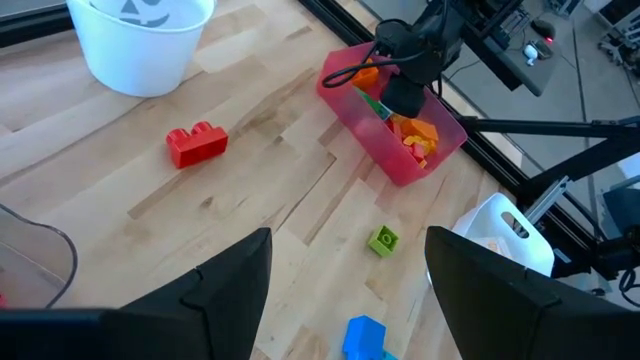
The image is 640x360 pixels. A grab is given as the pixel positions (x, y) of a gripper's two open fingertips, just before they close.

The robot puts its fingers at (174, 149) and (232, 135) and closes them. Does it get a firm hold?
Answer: No

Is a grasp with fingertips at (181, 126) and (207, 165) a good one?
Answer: Yes

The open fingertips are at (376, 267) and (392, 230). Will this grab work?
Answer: Yes

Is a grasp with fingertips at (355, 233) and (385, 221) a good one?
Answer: No

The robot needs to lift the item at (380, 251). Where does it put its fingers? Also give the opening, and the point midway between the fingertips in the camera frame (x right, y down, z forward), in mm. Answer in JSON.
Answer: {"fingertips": [[370, 265], [394, 229]], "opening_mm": 80, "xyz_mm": [86, 90, 460]}

